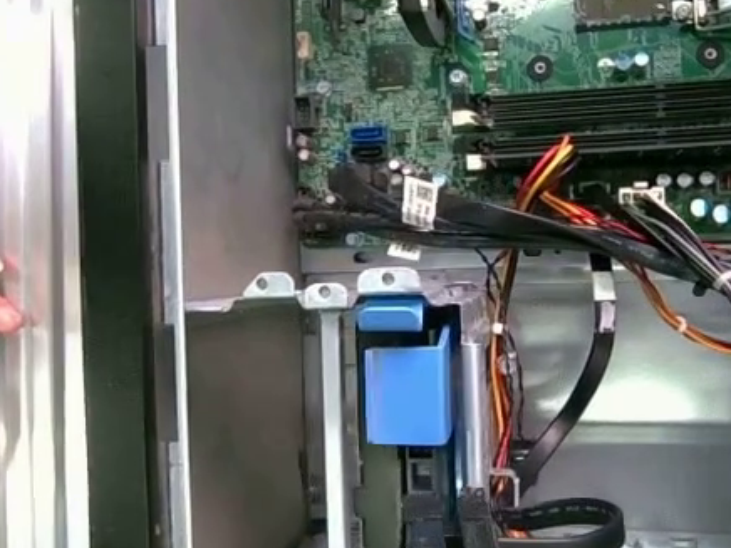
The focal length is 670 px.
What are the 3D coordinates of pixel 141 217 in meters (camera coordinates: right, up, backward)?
(-0.059, 0.015, -0.180)

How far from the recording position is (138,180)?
179 mm

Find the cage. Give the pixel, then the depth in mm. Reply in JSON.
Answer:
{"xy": [272, 294], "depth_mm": 186}

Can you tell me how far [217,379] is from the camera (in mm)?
251

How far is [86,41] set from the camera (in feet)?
0.595

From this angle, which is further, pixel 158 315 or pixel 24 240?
pixel 24 240

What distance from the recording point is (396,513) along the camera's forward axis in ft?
0.605

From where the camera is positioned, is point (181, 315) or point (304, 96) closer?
point (181, 315)

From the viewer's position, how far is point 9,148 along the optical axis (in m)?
0.395

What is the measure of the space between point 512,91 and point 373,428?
19.0 cm

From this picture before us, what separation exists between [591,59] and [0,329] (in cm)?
35.1

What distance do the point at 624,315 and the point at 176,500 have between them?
219mm

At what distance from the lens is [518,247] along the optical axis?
249mm

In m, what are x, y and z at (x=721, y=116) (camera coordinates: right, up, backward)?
(0.156, 0.069, -0.279)

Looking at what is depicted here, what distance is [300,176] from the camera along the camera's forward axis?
330mm

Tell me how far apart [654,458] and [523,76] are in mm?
190

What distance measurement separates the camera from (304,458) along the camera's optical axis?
0.336m

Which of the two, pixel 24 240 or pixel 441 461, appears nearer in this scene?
pixel 441 461
